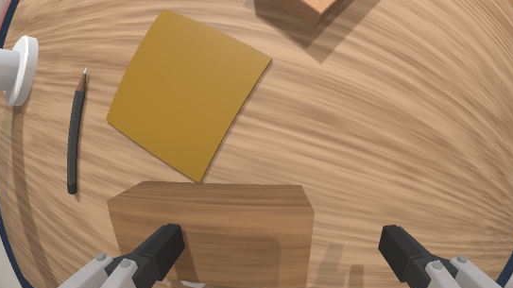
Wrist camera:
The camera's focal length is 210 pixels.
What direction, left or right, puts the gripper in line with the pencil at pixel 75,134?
left
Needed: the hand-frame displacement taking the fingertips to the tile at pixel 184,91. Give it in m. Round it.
left by 0.06; up by 0.08; forward by 0.05
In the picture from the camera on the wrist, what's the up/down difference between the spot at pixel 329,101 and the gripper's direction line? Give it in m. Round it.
up by 0.07
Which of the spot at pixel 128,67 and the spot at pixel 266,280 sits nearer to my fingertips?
spot at pixel 266,280
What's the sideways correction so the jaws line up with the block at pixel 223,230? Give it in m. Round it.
left by 0.03
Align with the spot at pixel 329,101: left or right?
right
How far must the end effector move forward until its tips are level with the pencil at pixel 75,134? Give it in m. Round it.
0.03
